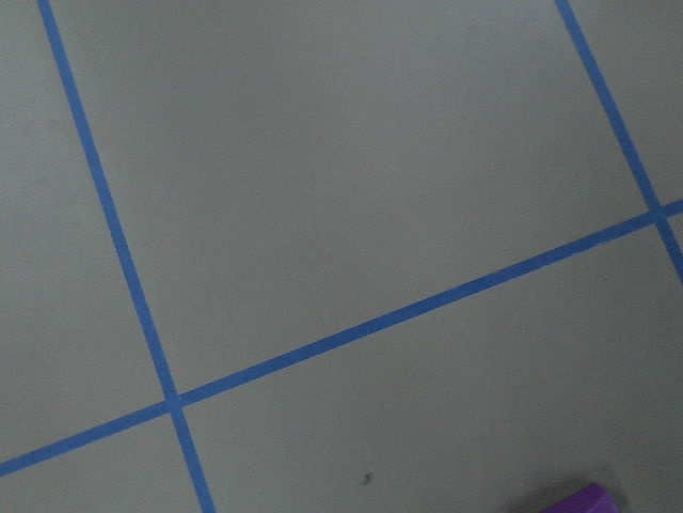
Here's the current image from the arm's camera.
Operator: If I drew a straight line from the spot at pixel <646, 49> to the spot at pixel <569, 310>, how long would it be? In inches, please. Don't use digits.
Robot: nine inches
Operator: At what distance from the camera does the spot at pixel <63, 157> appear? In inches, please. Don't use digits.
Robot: sixteen inches
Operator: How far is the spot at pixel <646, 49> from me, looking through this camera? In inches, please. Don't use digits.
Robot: sixteen inches
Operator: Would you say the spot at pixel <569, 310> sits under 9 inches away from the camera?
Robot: no
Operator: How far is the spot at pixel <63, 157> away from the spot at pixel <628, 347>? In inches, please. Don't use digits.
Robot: nineteen inches
